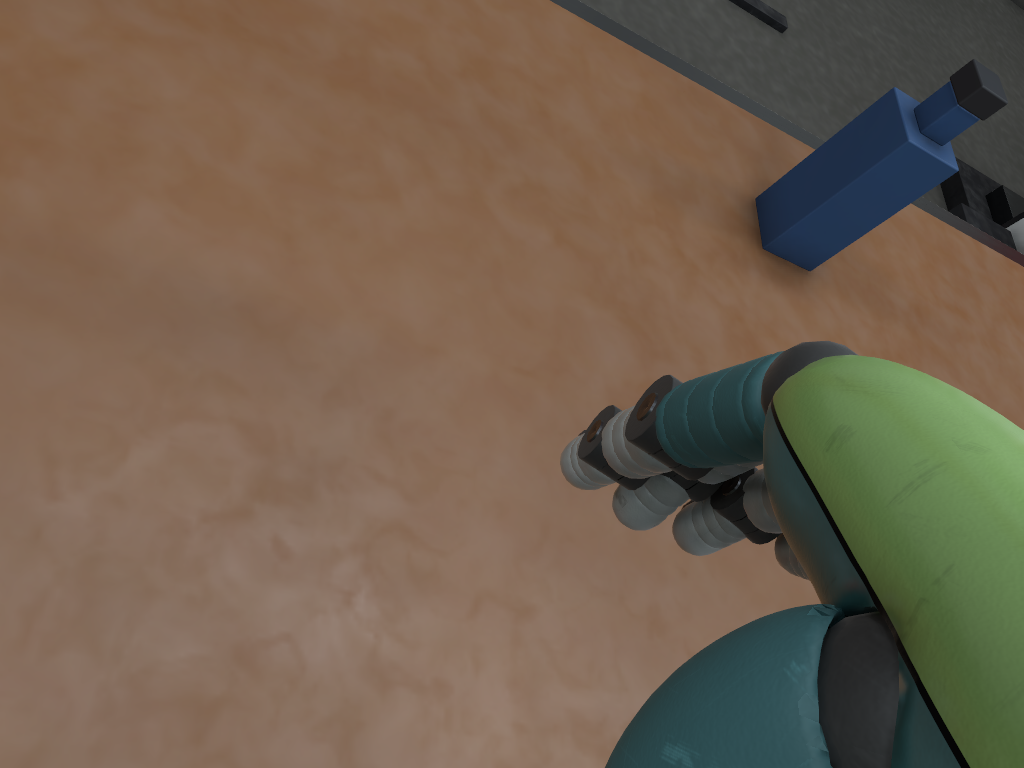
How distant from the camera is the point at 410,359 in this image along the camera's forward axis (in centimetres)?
64.0

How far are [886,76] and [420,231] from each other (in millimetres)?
3430

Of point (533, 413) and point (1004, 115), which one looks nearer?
point (533, 413)

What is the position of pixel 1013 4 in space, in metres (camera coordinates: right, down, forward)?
(2.705, -2.047, 4.946)

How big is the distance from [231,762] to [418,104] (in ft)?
1.70

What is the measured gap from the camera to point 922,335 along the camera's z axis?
3.419 ft

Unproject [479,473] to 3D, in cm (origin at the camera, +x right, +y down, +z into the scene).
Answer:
(-2.2, 6.1, 62.9)

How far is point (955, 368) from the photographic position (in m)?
1.05

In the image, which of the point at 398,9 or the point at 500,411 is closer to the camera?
the point at 500,411

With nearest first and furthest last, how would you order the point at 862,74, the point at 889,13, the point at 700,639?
the point at 700,639 < the point at 862,74 < the point at 889,13

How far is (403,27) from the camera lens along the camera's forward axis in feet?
2.60

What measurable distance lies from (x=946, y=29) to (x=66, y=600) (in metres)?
4.67

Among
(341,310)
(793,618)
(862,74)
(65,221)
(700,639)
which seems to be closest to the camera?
(793,618)

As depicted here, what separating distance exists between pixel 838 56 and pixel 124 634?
3.53 meters

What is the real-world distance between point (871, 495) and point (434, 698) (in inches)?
18.84

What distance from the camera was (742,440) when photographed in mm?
151

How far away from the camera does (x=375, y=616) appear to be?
54.3 centimetres

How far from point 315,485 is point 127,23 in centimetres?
35.3

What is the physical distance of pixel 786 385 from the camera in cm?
13.2

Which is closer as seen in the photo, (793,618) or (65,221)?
(793,618)

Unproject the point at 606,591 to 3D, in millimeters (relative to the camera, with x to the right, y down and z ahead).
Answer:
(66, 145, 643)

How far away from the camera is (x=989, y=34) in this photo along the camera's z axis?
449.4cm

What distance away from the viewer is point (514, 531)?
24.53 inches
